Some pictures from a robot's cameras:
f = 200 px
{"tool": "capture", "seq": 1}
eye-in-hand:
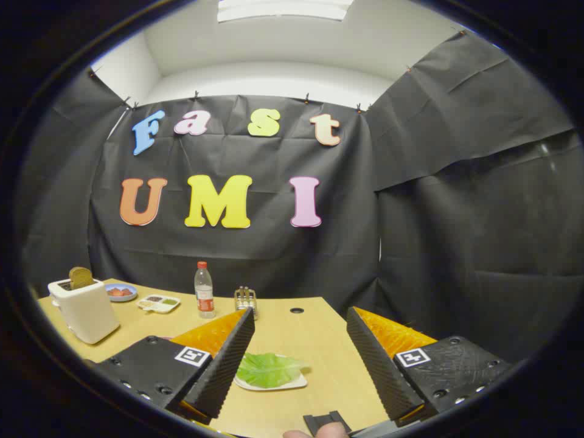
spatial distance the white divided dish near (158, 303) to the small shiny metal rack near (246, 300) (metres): 0.385
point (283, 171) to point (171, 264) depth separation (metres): 0.210
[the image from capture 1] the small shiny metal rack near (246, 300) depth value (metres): 0.608
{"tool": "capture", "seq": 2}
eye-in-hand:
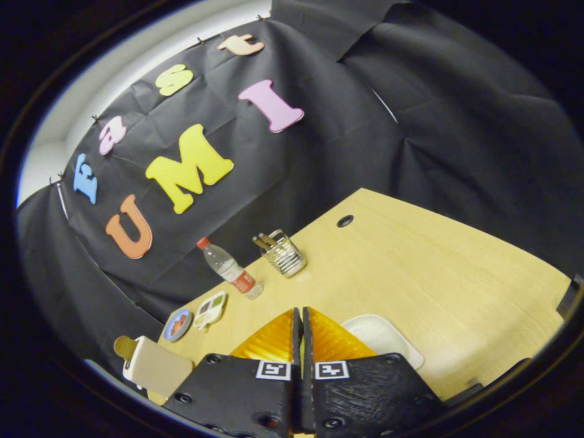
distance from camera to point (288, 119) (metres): 0.735
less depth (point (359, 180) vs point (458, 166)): point (458, 166)
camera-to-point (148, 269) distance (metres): 0.797
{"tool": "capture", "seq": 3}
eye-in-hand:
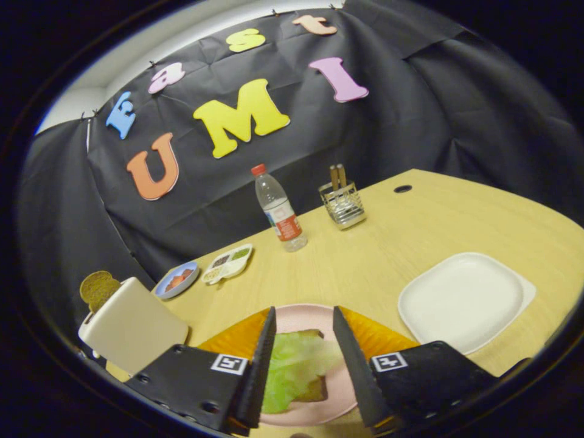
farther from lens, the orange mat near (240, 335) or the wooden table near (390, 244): wooden table
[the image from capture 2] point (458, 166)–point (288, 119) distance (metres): 0.725
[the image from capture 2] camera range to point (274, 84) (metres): 0.672
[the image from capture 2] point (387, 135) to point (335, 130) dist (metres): 0.244
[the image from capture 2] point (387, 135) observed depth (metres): 0.736
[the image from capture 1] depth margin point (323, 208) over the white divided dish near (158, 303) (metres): 0.520
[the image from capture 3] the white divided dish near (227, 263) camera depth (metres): 0.540
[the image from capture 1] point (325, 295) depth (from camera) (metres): 1.018
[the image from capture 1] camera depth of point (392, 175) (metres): 0.923
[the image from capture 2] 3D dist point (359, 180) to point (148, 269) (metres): 1.187
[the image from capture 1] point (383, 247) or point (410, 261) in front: point (410, 261)
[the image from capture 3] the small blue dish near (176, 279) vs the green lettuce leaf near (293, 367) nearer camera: green lettuce leaf
